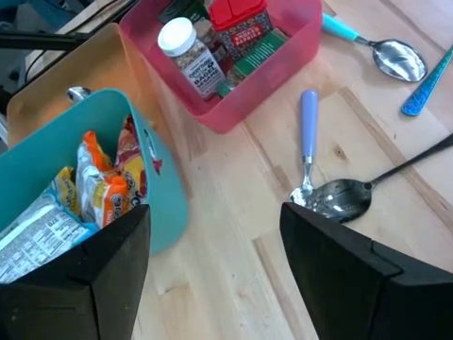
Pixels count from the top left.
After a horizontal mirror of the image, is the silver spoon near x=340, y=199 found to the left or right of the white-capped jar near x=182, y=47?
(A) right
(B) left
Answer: B
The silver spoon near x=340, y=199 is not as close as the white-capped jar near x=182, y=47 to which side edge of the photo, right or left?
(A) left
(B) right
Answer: A
